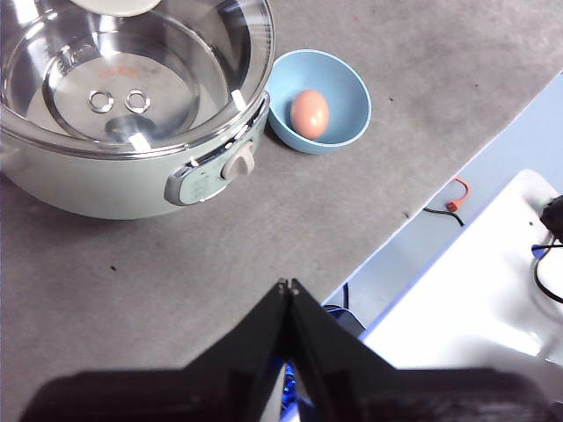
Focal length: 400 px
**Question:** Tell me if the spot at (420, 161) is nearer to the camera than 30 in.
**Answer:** Yes

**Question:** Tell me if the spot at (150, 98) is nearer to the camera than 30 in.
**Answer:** Yes

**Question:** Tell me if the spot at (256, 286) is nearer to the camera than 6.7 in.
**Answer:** No

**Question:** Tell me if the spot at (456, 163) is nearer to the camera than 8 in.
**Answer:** No

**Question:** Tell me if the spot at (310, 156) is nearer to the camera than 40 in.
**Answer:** Yes

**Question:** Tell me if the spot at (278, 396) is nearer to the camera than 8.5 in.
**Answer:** Yes

